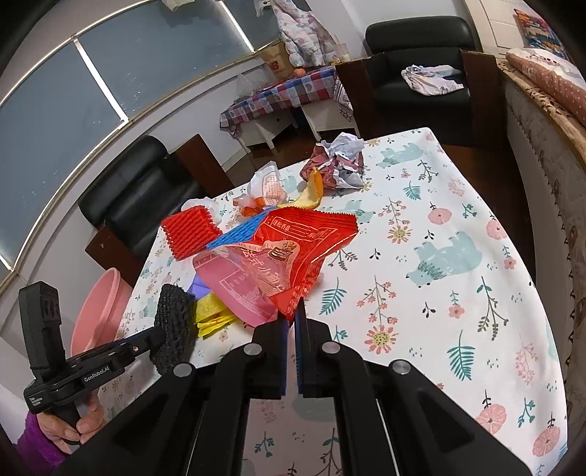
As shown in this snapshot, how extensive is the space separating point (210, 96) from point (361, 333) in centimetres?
232.9

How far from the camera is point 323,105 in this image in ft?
4.313

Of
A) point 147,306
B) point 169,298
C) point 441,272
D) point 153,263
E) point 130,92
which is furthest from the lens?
point 130,92

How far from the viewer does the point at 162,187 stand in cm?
137.8

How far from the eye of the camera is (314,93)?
1229mm

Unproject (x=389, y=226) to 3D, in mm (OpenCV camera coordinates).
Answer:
(89, -20, 191)

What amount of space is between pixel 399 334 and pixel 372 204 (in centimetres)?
13.5

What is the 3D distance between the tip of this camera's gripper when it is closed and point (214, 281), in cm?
5.6

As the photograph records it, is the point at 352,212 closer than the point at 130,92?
Yes

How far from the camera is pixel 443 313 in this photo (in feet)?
0.401

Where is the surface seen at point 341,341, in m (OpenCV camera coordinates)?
(0.035, 0.065, 0.146)

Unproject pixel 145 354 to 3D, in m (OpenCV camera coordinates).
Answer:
(-0.186, 0.134, 0.218)

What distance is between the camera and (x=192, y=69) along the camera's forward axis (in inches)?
57.18

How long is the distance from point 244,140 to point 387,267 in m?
2.258

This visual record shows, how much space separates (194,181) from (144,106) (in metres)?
1.053

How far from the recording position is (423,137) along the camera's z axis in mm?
241

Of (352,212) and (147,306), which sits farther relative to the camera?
(147,306)

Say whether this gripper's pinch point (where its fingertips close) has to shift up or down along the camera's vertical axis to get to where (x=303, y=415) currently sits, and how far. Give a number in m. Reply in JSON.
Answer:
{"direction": "down", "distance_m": 0.073}

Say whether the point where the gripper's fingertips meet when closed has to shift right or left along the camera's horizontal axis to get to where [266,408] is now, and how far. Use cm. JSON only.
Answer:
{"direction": "left", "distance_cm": 1.9}

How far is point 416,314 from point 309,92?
154.9cm

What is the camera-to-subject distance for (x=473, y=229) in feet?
0.464

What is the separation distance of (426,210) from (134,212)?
1645 millimetres

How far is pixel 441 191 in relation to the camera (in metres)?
0.183

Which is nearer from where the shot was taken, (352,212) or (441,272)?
(441,272)

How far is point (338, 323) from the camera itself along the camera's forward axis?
0.510ft

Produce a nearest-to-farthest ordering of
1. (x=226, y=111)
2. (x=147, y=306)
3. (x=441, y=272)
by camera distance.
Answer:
1. (x=441, y=272)
2. (x=147, y=306)
3. (x=226, y=111)

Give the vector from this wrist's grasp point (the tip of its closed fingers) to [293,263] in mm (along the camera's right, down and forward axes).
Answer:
(0, -28, 2)
